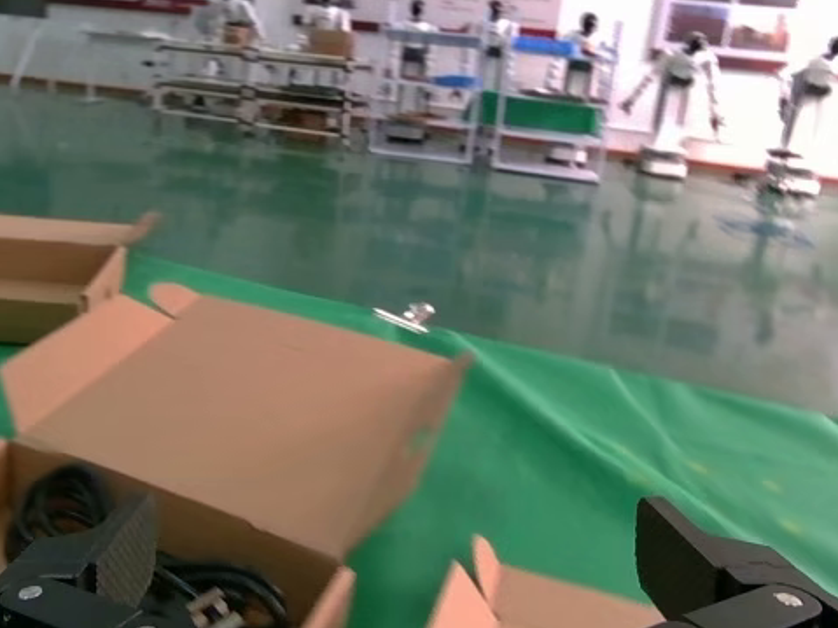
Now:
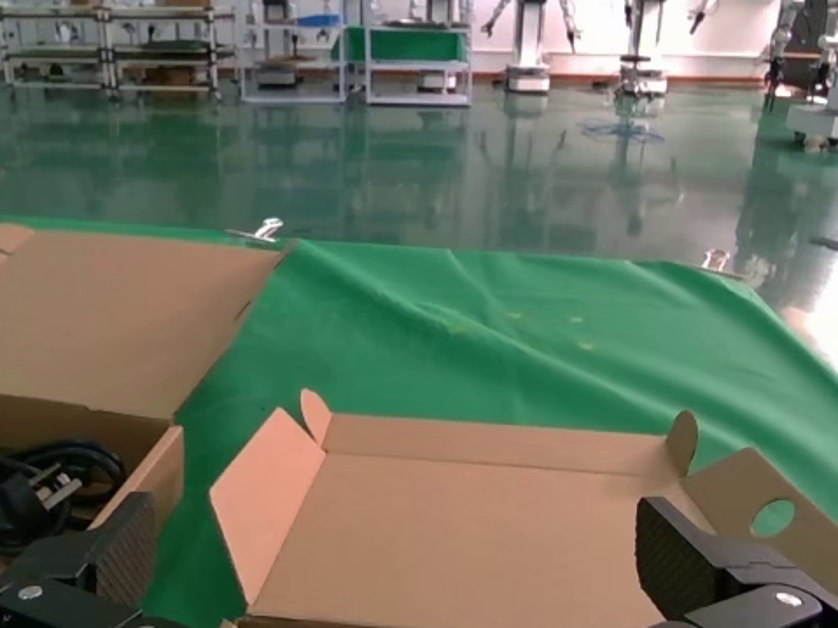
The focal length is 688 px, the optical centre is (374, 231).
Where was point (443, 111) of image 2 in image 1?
[569, 184]
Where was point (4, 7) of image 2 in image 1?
[163, 39]
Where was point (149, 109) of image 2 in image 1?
[279, 148]
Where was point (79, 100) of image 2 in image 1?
[216, 131]
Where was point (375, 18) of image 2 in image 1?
[511, 84]
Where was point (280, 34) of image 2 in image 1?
[414, 90]
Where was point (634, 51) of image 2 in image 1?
[784, 146]
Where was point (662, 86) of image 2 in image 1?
[813, 187]
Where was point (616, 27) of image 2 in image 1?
[766, 118]
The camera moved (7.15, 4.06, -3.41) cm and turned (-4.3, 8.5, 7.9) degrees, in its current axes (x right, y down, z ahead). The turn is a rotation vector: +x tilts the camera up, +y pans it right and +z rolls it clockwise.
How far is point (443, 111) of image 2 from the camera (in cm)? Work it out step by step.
In image 1: (569, 184)
Lens distortion: small
Without the rotation = (569, 184) rotated by (4.3, -8.5, -7.9) degrees = (452, 115)
Disparity in x = 452 - 443 = 9 px, too small to triangulate
Depth ≈ 500.0 cm
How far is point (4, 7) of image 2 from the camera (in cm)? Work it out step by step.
In image 1: (163, 39)
Lens distortion: small
Without the rotation = (163, 39) rotated by (4.3, -8.5, -7.9) degrees = (8, 9)
Disparity in x = 8 - 4 = 4 px, too small to triangulate
Depth ≈ 564.1 cm
